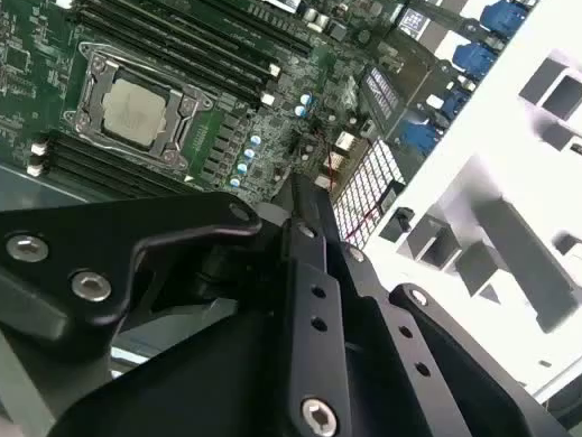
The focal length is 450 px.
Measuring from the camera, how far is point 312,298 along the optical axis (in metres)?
0.092

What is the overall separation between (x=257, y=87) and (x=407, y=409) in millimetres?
284

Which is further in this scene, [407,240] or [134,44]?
[407,240]

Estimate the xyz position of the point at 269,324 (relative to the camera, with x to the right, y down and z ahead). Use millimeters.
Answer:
(-4, 22, 92)

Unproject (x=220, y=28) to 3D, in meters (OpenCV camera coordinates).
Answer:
(-0.049, -0.132, 0.308)

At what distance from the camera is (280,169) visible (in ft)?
1.196

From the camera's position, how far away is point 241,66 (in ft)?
1.048

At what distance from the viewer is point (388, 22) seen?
12.13 inches

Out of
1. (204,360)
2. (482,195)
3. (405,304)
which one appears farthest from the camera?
(482,195)

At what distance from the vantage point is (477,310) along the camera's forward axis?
471 millimetres

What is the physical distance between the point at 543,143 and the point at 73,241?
1.255 feet

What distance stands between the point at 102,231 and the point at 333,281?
5.2 cm

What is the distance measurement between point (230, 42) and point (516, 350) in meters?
0.444

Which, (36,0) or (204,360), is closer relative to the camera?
(204,360)

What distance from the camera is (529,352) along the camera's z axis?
50.5 centimetres

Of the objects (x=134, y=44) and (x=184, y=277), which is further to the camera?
(x=134, y=44)

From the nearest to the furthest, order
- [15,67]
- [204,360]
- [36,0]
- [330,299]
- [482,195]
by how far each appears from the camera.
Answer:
[204,360], [330,299], [36,0], [15,67], [482,195]

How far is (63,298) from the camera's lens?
0.221ft

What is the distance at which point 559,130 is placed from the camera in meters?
0.352

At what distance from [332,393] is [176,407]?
24 millimetres

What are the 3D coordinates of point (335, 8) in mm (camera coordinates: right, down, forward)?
(30, -141, 300)

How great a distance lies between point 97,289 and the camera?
0.072m

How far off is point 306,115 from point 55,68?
190 mm
